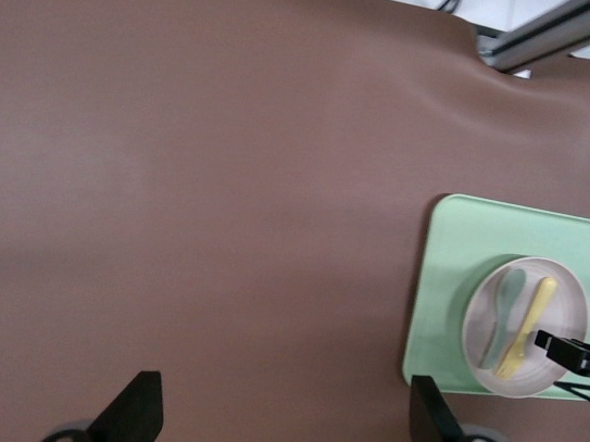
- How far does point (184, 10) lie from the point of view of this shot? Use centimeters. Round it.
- Its depth is about 47 centimeters.
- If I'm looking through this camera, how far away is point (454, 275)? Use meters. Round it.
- It's 0.55 meters away.
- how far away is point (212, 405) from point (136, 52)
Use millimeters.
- roughly 409 millimeters
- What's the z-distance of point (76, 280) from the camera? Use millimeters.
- Depth: 463 millimeters.
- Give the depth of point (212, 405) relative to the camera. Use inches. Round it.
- Looks like 20 inches.
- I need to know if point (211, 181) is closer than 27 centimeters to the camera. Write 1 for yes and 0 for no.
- 0
